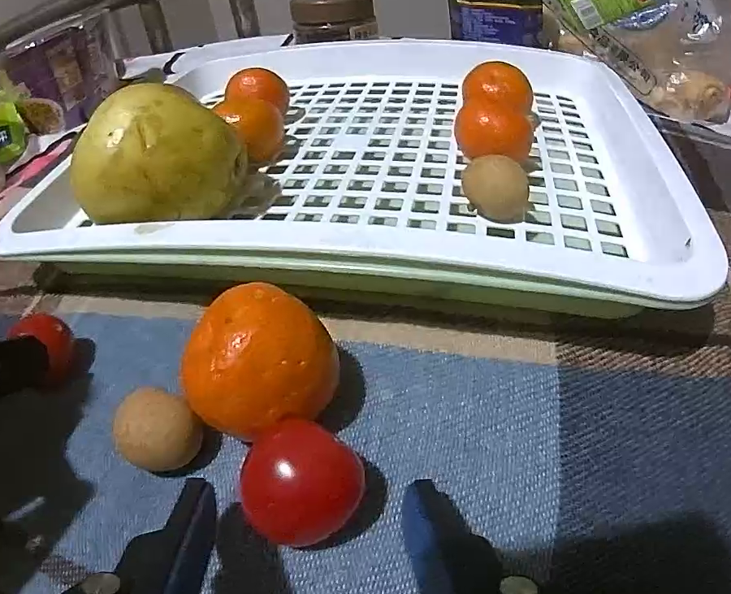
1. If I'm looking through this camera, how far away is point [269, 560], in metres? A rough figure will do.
0.12
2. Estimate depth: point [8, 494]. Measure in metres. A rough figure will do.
0.13
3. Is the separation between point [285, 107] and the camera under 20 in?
Yes.
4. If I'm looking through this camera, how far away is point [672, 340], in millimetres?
158
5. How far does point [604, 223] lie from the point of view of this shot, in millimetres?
194
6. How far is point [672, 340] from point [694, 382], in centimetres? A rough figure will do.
2
